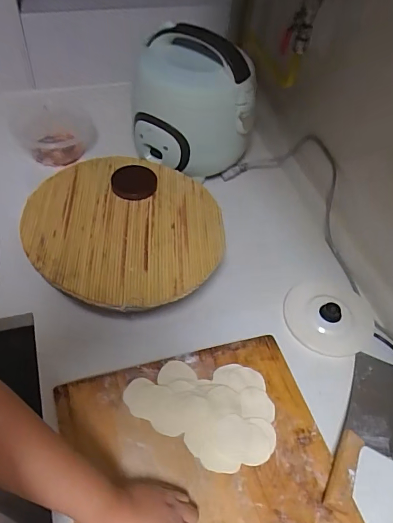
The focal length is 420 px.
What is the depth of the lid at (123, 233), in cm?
70.8
